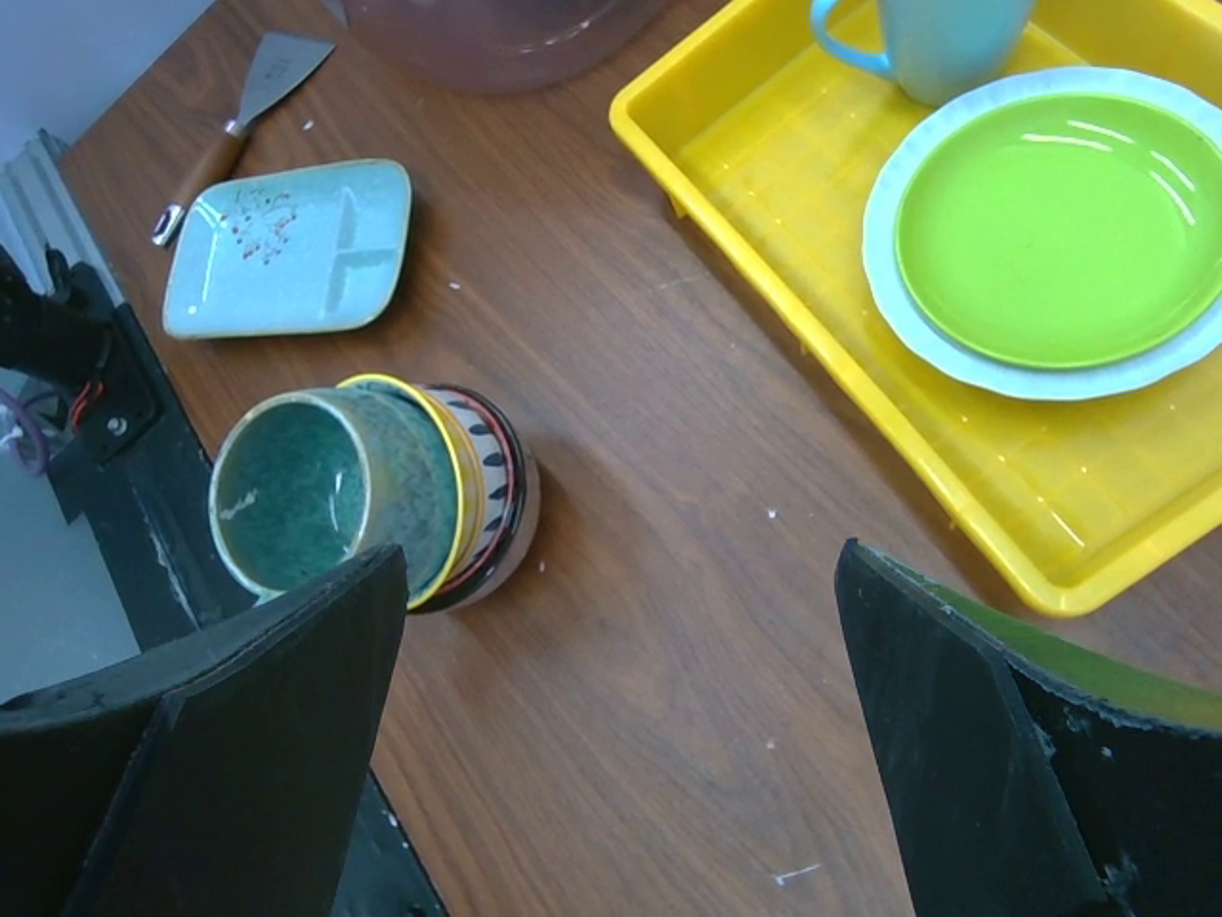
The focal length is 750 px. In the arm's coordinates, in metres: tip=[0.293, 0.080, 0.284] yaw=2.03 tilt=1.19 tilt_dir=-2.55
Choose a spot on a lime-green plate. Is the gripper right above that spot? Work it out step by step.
Lime-green plate: at (1058, 228)
Going straight down, the gripper lands at: (783, 644)
Offset right in the image ≈ 0.153 m
Offset up in the image ≈ 0.198 m
Image right, in the arm's axes = (cos(yaw), sin(yaw)) = (cos(2.03), sin(2.03)) = (-0.443, 0.896)
Image up, in the arm's axes = (-sin(yaw), cos(yaw)) = (-0.896, -0.443)
Move = offset right × image right + offset up × image up = 0.153 × (-0.443, 0.896) + 0.198 × (-0.896, -0.443) = (-0.245, 0.049) m
Goal = tip + move = (0.293, 0.080) + (-0.245, 0.049) = (0.048, 0.129) m
Length of the move = √((-0.245)² + 0.049²) = 0.250 m
Lined up (within 0.02 m)? 0.250 ≥ 0.02, so no
